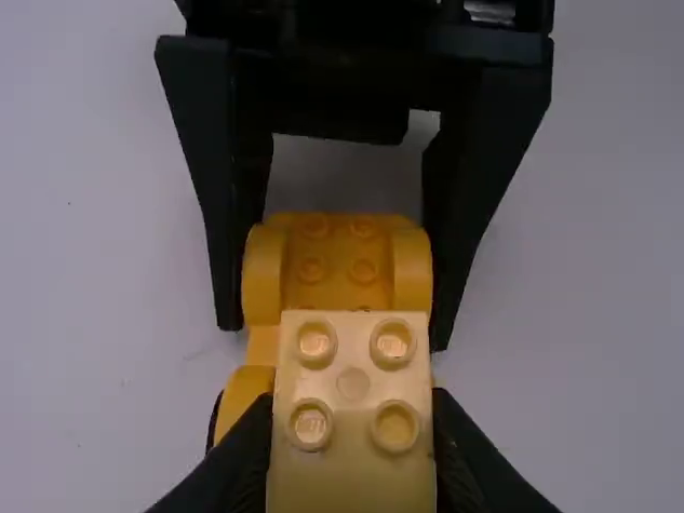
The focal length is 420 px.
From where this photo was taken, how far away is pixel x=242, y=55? 4.2 inches
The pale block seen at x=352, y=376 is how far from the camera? 3.4 inches
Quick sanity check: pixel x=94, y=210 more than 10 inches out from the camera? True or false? false
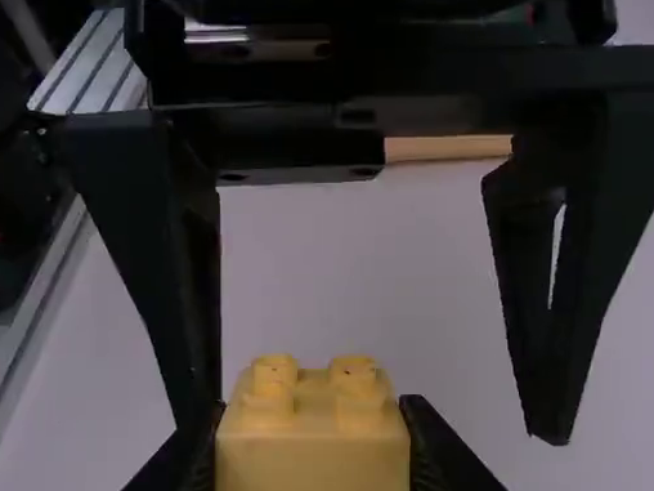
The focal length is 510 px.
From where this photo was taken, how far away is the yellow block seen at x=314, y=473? 3.2 inches
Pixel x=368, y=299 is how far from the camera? 15.2 inches
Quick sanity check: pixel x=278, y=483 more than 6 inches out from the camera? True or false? false
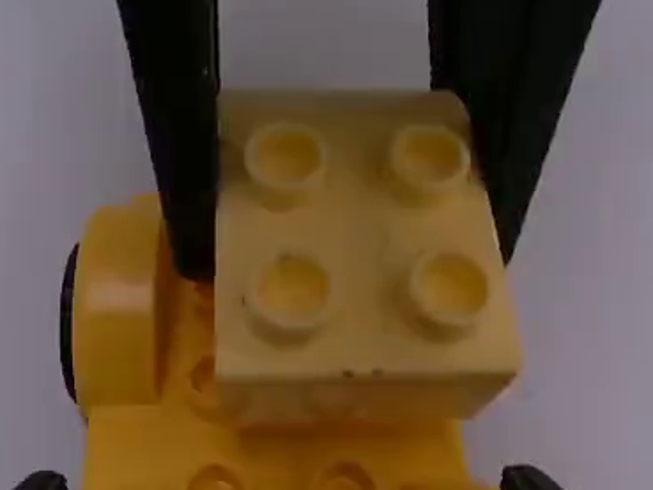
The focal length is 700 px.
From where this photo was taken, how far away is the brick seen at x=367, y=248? 3.0 inches
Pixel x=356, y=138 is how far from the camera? 3.3 inches
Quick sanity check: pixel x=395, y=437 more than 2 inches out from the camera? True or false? true
